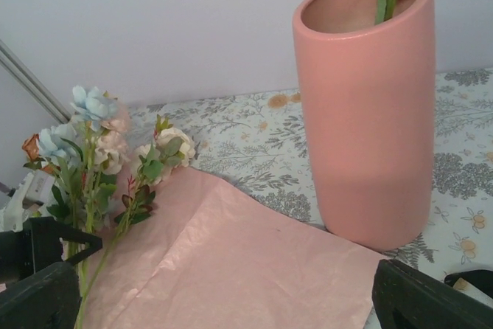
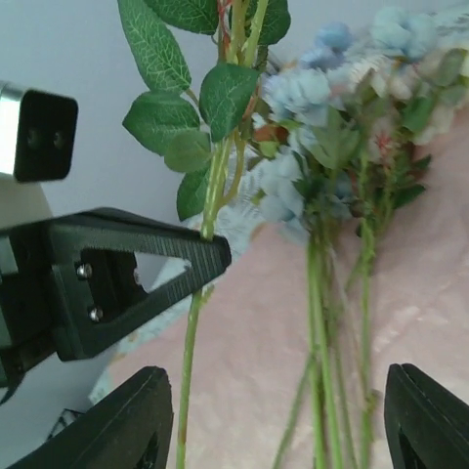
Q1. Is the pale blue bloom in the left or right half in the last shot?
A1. right

